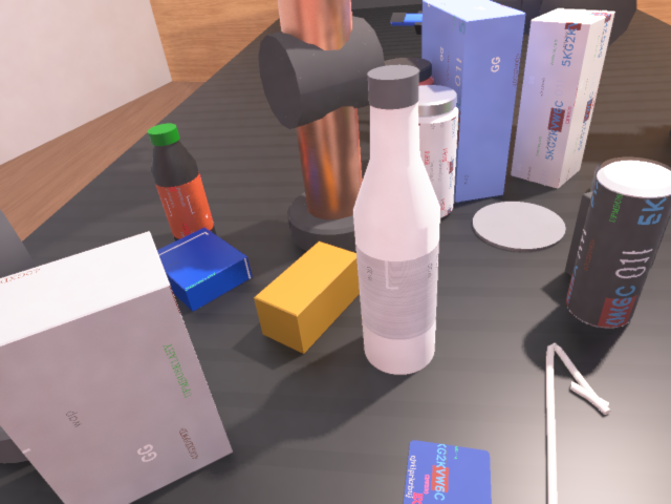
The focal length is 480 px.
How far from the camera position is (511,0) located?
0.622 metres

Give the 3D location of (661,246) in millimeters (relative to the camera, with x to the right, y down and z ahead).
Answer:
(335, -6, 493)

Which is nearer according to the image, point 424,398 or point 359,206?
point 359,206

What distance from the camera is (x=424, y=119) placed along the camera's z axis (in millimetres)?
497

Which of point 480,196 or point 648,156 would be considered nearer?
point 480,196

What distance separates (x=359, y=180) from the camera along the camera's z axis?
521 mm

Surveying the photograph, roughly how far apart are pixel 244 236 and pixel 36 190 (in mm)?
2062

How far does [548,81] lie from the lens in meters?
0.550

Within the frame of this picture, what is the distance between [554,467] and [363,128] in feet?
2.077

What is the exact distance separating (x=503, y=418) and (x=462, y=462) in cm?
4.9

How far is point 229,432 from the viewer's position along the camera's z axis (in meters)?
0.361

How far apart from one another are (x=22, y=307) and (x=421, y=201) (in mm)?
235

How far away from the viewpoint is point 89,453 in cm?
28.6

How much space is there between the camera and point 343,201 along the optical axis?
0.517m

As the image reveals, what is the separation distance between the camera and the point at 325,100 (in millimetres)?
439

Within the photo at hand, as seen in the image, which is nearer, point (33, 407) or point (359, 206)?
point (33, 407)

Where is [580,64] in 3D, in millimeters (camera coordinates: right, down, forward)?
(264, -202, 518)
